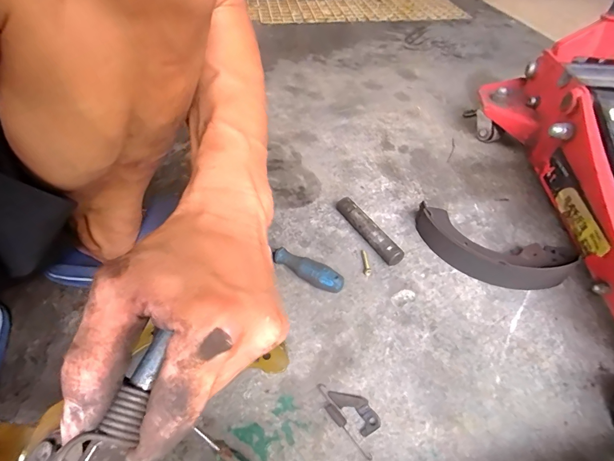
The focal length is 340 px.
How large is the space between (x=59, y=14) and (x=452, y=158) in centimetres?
61.6

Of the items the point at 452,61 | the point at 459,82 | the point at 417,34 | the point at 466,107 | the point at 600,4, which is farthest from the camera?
the point at 600,4

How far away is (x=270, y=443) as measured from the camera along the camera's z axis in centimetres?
31.7

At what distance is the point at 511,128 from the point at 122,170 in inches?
24.29

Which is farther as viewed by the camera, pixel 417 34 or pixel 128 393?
pixel 417 34

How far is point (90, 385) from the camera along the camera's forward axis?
0.136 m

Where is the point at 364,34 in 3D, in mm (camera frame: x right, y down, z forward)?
(186, -635, 1108)

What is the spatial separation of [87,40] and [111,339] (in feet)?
0.412

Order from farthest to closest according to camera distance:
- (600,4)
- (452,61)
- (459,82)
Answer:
(600,4)
(452,61)
(459,82)

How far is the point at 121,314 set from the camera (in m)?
0.144

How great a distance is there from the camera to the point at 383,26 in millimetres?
1159

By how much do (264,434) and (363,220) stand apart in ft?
0.945

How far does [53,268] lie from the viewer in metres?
0.408

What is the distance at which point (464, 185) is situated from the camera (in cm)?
57.7

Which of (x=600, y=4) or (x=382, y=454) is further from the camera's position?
(x=600, y=4)

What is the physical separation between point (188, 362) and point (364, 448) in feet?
0.822

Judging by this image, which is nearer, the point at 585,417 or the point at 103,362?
the point at 103,362

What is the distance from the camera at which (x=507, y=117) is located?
602 mm

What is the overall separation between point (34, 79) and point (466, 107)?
788 millimetres

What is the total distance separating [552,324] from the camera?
0.400 m

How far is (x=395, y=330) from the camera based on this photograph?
0.393 meters

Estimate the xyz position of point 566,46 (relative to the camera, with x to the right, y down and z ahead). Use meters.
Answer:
(0.447, -0.317, 0.588)

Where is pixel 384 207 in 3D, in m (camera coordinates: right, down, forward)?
(0.122, -0.037, 0.536)
